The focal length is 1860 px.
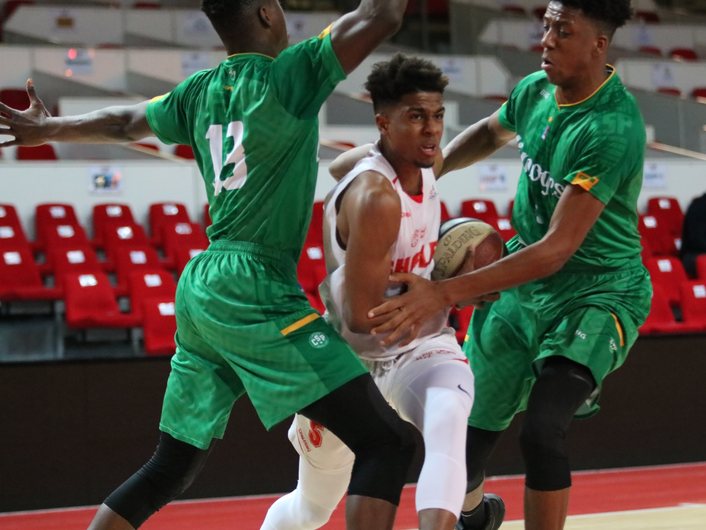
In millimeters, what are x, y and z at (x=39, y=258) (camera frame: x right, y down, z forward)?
(-2642, -55, 15641)

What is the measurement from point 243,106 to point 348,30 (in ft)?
1.34

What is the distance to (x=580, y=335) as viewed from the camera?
17.7ft

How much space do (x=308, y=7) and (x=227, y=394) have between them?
23.0 m

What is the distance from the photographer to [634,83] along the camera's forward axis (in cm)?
2532

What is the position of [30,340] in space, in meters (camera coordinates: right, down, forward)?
(-2.30, 0.54, 13.22)

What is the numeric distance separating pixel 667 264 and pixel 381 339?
34.6 feet

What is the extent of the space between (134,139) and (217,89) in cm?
98

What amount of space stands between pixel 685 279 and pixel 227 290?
1087 centimetres

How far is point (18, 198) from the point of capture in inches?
627

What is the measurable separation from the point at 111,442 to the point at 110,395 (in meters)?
0.25

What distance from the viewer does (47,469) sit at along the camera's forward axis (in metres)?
9.63

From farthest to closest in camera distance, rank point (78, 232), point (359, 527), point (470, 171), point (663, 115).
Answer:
point (663, 115), point (470, 171), point (78, 232), point (359, 527)

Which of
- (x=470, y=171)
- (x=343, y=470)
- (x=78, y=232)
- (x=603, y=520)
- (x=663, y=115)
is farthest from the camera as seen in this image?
(x=663, y=115)

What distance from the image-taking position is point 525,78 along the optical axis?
19.9ft

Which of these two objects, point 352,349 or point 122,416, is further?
point 122,416

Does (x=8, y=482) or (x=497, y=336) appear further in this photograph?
(x=8, y=482)

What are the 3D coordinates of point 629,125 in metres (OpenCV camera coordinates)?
(0.80, -0.40, 5.36)

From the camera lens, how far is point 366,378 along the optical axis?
4653 millimetres

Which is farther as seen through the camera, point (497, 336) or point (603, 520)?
point (603, 520)

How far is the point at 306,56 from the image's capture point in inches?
185

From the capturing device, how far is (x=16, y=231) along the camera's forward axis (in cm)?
1489

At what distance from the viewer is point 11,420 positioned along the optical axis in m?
9.55
